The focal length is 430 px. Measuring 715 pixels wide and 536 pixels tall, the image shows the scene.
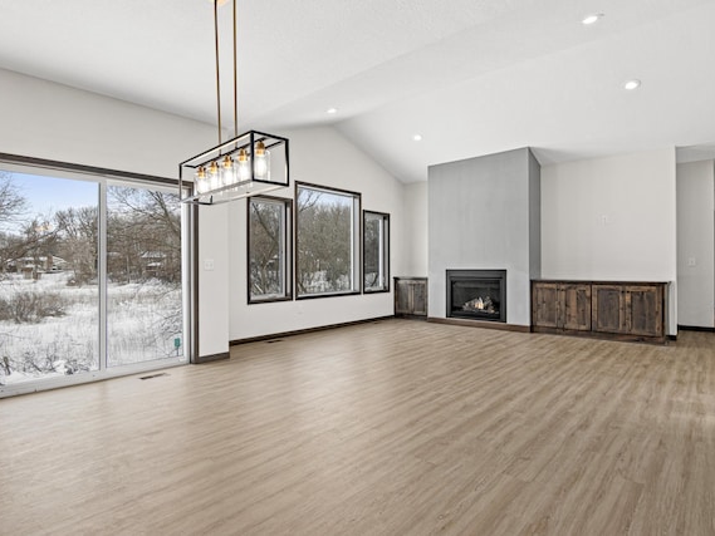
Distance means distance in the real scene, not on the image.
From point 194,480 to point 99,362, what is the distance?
2833 millimetres

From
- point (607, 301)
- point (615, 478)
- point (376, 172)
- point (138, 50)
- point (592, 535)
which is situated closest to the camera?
point (592, 535)

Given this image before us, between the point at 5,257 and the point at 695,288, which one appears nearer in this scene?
the point at 5,257

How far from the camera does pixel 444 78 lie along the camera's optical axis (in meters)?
4.63

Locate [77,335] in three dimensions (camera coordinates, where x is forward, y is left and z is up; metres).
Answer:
(4.36, 2.84, -0.69)

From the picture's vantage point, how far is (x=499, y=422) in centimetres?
317

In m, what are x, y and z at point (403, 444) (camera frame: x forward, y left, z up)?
(2.78, -0.30, -1.14)

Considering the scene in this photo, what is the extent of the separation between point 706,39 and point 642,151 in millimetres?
2523

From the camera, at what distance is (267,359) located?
17.5 feet

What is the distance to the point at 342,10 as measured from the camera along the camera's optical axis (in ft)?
10.3

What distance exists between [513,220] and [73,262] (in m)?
6.35

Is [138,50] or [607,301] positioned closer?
[138,50]

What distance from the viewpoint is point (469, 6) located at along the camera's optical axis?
3.18 meters

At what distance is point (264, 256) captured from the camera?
669 cm

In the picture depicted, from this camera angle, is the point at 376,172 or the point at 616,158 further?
the point at 376,172

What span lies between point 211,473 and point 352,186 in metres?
6.46

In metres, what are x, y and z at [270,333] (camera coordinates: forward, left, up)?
(6.73, 1.35, -1.02)

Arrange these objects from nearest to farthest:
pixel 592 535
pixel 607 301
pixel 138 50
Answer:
pixel 592 535 → pixel 138 50 → pixel 607 301

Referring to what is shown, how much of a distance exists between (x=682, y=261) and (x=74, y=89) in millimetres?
9367

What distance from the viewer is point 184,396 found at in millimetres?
3895

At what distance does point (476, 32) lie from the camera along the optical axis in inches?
142

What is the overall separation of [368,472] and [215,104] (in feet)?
13.5

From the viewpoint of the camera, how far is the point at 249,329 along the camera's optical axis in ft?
21.1
